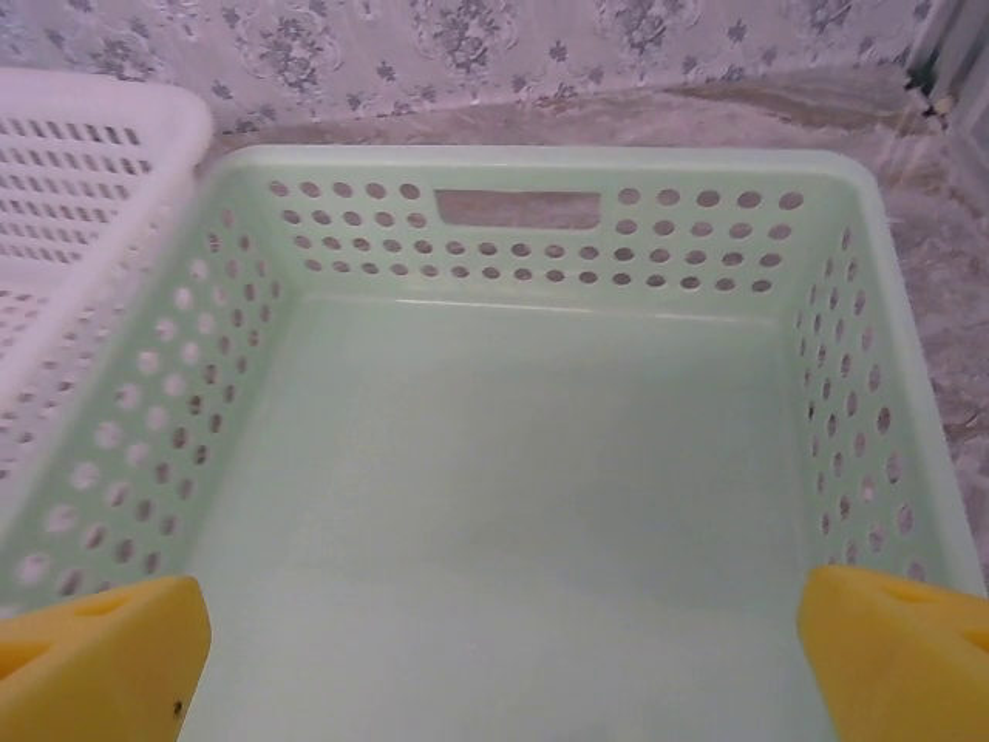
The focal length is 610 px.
With the gripper not moving, is it right or left that the white basket at (101,153) must go in the image to align with it?
Answer: right
With respect to the white basket at (101,153), what is the relative position of the pale green basket at (489,483) along the camera's left/right, up/down and forward/back axes?
Answer: 177mm to the right, 144mm down, 28mm back
